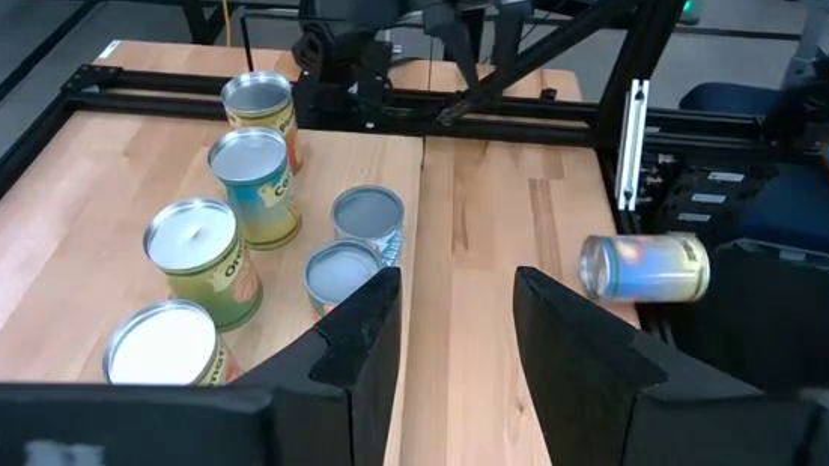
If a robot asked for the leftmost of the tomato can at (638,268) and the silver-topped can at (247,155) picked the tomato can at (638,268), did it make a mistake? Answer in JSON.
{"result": "yes"}
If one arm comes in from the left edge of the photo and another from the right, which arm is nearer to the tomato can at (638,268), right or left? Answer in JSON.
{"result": "right"}
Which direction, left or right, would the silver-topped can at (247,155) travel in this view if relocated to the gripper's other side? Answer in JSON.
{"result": "right"}
